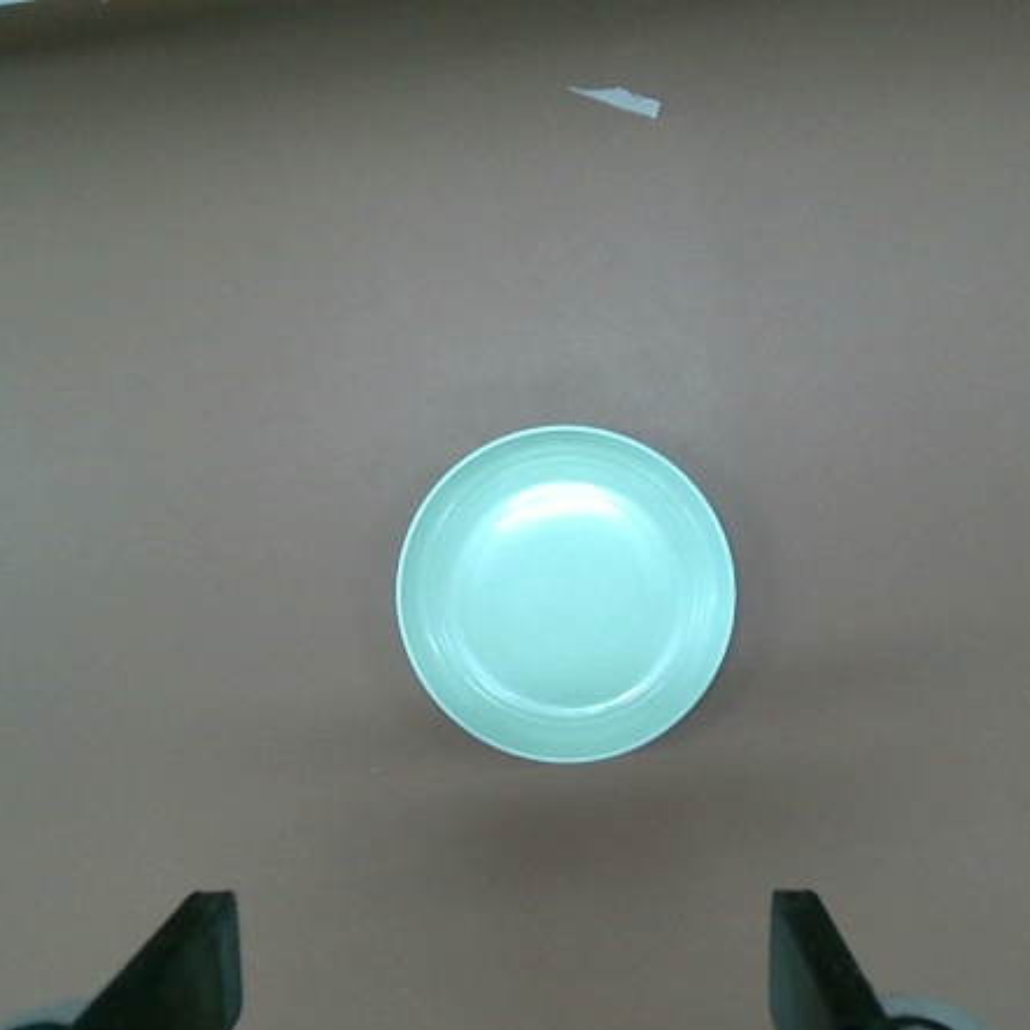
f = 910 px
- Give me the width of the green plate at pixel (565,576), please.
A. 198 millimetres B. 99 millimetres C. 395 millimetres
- A
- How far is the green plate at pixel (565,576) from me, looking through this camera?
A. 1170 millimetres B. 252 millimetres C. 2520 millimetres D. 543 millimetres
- D
